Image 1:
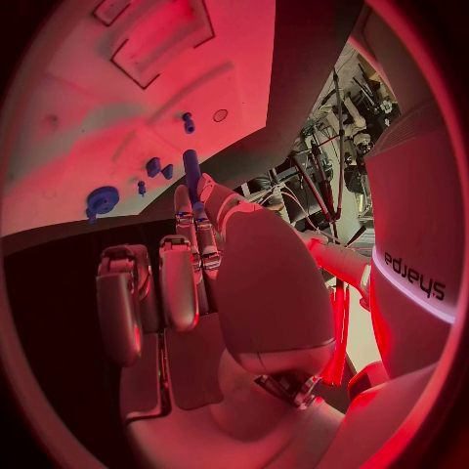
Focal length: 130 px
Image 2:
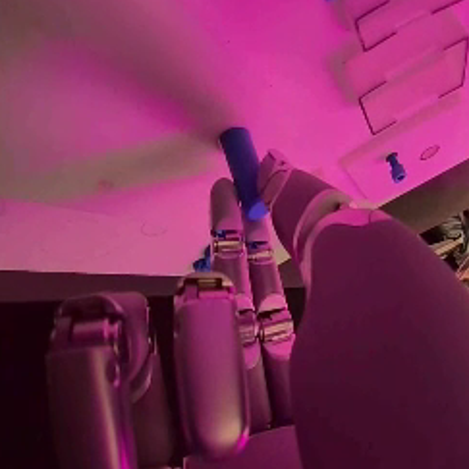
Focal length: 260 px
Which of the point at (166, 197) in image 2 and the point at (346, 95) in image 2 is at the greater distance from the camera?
the point at (166, 197) in image 2

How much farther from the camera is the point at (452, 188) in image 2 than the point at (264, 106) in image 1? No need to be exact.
6 inches

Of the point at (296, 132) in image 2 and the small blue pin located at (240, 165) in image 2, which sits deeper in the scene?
the point at (296, 132) in image 2

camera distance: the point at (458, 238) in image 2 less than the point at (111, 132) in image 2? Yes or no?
no

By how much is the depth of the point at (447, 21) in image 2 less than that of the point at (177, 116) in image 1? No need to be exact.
2 inches

